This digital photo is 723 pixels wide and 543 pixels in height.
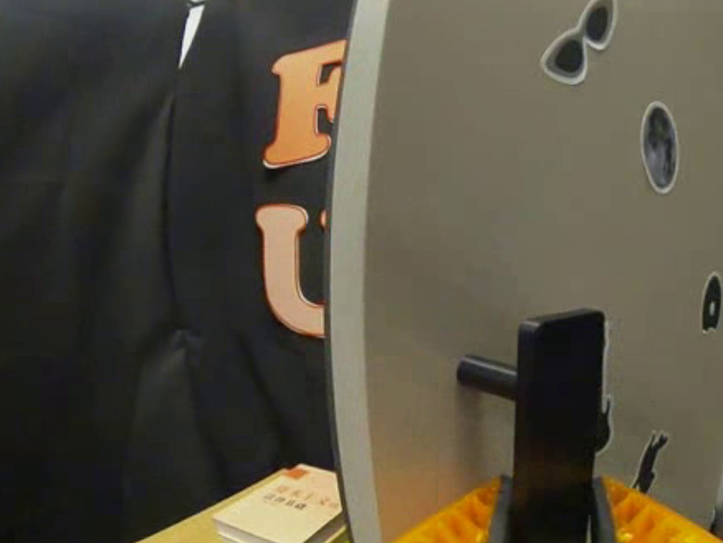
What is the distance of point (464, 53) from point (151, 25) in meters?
1.34

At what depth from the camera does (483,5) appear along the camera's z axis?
0.13 meters

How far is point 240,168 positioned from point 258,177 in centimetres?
6.6

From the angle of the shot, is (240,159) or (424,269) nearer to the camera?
(424,269)

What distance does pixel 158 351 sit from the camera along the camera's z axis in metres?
1.11

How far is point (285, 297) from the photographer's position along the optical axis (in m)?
1.03

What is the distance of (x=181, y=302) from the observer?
114.0cm

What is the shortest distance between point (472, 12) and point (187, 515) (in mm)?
1260

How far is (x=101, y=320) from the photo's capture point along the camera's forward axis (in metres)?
1.06

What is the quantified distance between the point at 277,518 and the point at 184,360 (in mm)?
548

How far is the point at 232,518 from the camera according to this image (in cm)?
66.0

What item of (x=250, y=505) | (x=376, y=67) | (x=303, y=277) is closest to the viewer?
(x=376, y=67)

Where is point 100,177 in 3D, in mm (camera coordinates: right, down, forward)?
(-593, -215, 1075)

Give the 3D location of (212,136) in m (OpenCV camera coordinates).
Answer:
(-0.346, -0.323, 1.138)

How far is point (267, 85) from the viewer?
107.8 centimetres

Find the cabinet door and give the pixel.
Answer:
(512, 189)

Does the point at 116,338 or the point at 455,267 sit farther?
the point at 116,338

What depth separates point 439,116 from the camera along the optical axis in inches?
5.11
